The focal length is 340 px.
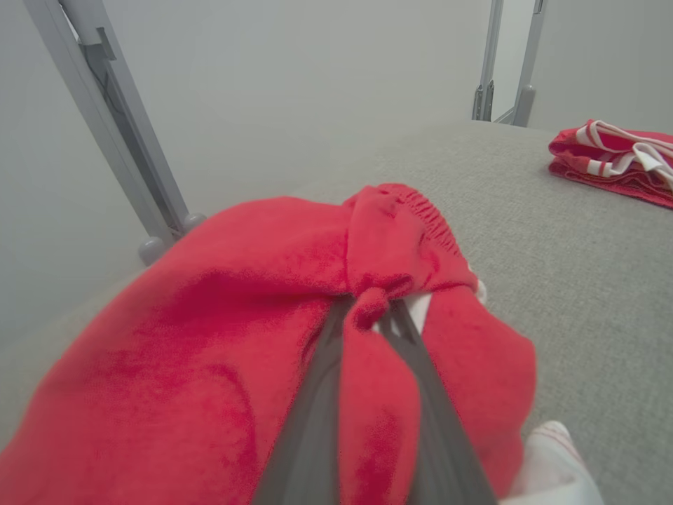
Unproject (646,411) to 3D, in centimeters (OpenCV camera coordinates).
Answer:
(13.3, 6.9, 12.8)

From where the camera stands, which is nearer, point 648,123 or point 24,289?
point 24,289

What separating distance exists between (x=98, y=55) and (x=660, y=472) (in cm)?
59.7

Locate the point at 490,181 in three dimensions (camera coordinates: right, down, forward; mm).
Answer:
(139, -65, 301)

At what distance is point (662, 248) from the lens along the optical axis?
20.7cm

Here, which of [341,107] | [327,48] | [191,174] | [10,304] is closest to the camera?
[10,304]

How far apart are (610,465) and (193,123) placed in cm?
58.2

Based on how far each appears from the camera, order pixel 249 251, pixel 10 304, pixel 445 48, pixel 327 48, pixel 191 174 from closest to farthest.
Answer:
1. pixel 249 251
2. pixel 10 304
3. pixel 191 174
4. pixel 327 48
5. pixel 445 48

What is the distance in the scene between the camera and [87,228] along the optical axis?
477 millimetres

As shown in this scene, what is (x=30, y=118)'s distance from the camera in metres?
0.40

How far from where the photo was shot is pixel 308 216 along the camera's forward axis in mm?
111

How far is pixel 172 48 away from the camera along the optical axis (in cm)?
47.1

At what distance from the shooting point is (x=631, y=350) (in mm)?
151

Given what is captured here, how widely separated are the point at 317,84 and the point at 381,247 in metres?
0.62

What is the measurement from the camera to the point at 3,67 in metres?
0.37

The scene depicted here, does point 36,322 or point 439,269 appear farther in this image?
point 36,322

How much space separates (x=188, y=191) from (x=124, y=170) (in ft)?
0.31

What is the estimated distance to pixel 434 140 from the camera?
16.28 inches

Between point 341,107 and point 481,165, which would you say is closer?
point 481,165

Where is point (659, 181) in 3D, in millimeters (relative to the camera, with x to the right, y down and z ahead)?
(254, -57, 242)

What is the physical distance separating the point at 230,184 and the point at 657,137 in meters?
0.56

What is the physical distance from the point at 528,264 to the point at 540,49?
0.95 metres

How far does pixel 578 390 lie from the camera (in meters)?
0.14
